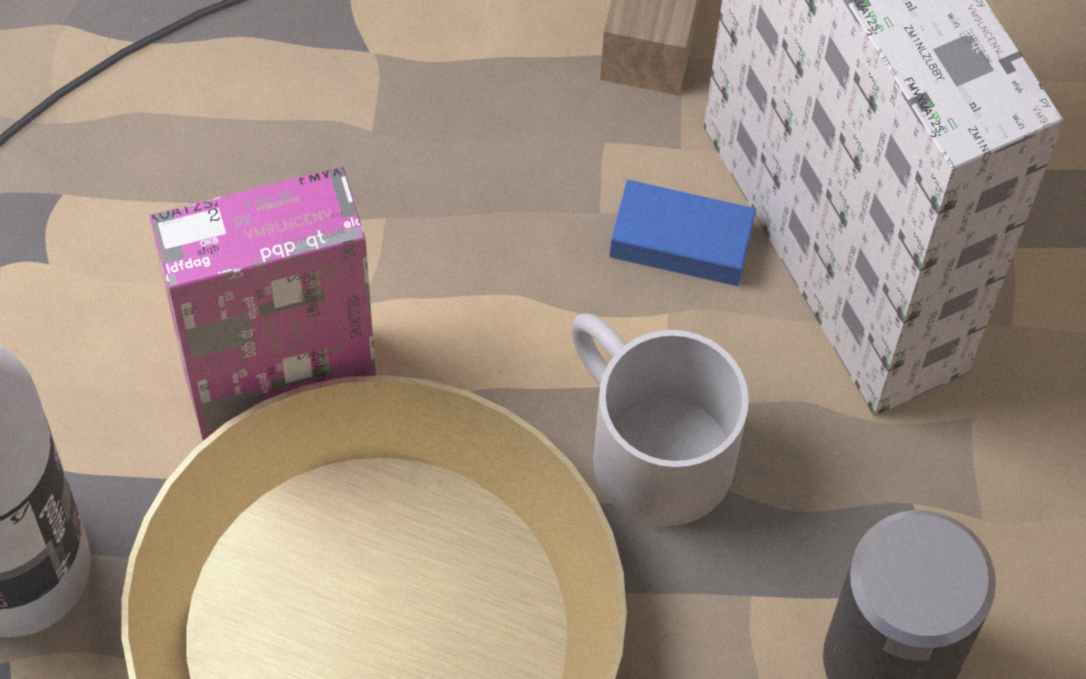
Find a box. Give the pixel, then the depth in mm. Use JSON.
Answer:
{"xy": [266, 292], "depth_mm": 1328}

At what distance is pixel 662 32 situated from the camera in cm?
150.4

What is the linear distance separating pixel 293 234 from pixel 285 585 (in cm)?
20.2

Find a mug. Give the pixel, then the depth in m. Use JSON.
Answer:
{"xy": [663, 420], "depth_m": 1.462}

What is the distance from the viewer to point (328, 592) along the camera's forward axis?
1419 millimetres

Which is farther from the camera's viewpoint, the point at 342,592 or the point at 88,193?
the point at 88,193

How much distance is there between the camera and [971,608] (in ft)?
4.258

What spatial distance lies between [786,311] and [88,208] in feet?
1.207

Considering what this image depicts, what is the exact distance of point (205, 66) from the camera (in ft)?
5.076

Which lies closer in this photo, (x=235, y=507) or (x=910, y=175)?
(x=910, y=175)

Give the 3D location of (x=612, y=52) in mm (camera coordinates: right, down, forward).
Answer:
(37, -151, 1520)

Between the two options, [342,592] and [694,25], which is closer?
[342,592]

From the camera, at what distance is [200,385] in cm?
139.7

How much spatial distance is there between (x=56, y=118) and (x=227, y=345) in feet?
0.762

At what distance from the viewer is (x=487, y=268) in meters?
1.500

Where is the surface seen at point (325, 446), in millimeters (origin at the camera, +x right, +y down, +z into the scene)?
(-109, 53, 1441)

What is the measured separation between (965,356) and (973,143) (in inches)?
9.47

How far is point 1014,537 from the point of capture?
1.443m

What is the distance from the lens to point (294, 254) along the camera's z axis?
51.36 inches
